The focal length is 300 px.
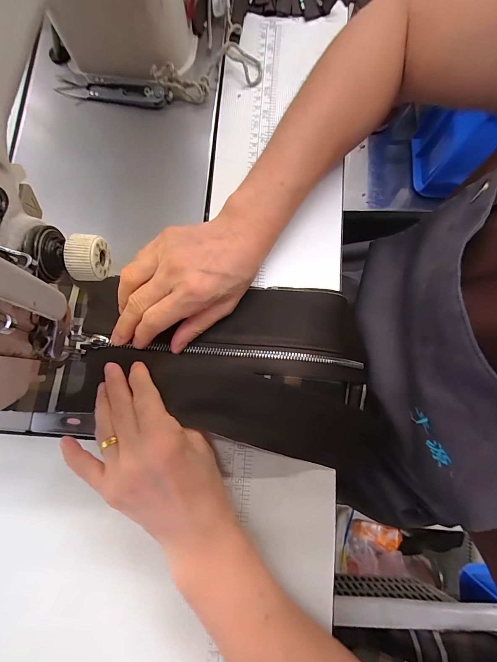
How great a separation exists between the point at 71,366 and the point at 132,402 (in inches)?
3.02

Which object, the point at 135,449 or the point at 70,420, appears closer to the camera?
the point at 135,449

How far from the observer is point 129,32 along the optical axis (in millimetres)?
248

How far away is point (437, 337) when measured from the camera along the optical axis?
0.594 ft

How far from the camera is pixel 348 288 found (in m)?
0.44

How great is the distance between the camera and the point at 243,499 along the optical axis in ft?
0.76

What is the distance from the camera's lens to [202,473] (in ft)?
0.63

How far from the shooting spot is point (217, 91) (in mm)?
296

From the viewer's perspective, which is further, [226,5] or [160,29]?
[226,5]

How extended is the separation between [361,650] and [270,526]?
0.974 ft

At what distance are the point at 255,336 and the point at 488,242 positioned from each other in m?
0.16

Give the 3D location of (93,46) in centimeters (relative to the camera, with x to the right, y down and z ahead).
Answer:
(-13.3, -24.5, 26.1)

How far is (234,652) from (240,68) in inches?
17.87

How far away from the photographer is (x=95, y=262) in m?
0.13

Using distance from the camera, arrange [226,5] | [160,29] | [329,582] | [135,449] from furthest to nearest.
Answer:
1. [226,5]
2. [160,29]
3. [329,582]
4. [135,449]

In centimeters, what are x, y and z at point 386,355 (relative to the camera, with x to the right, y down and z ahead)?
(13.0, 2.3, 28.5)

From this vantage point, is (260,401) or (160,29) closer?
(260,401)

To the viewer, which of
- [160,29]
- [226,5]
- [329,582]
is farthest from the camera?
[226,5]

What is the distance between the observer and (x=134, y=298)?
0.21 meters

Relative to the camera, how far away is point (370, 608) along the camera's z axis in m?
0.32

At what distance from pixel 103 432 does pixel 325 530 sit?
0.583 ft

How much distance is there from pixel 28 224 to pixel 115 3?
0.749 feet

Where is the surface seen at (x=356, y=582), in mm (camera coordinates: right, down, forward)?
(147, 341, 411)
